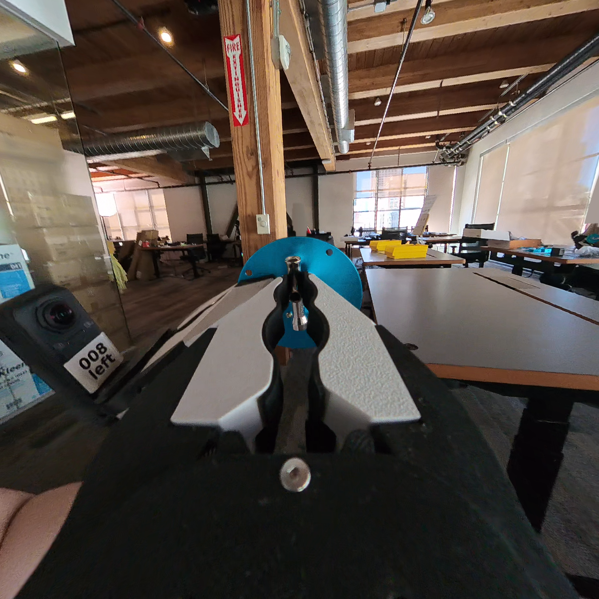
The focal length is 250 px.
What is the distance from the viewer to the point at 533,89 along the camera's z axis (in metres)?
3.828

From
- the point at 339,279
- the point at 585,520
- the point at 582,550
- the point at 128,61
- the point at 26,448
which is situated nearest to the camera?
the point at 339,279

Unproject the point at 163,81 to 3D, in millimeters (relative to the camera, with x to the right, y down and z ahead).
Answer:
(-1916, -3054, 3527)

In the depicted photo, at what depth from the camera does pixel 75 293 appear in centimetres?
191.5

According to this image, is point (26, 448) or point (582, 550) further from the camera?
point (26, 448)

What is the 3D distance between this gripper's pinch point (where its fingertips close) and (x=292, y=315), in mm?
24

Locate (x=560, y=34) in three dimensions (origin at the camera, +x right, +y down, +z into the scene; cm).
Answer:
(363.4, -368.6, 349.6)

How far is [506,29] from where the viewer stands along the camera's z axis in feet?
10.944

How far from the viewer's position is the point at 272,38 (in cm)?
153.7

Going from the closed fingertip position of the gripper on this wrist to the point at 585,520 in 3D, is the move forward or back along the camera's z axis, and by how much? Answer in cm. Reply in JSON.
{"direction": "forward", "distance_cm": 73.8}

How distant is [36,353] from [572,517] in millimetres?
1553

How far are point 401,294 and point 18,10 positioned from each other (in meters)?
2.808

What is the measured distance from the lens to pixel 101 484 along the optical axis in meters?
0.052

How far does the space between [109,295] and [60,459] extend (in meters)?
1.330

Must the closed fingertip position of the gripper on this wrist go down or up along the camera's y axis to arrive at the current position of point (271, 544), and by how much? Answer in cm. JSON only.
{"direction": "down", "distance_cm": 5.4}

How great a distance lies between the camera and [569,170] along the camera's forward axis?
424.7cm

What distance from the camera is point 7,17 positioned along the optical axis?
1618 mm

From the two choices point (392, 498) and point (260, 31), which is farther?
point (260, 31)

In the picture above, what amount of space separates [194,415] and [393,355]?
0.062m

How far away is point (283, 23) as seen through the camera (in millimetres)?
2185

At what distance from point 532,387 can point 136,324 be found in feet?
11.805

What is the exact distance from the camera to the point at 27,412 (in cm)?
166.2

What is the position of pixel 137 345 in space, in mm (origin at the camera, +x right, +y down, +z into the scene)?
(-1618, 463, 2509)

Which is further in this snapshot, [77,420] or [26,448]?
[77,420]

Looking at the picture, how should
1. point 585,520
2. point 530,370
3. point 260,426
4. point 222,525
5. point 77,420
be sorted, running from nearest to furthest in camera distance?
point 222,525 → point 260,426 → point 530,370 → point 585,520 → point 77,420

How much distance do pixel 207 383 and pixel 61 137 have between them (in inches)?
109.14

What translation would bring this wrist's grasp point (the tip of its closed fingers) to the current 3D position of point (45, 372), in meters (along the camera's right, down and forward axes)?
(-0.170, 0.062, 0.016)
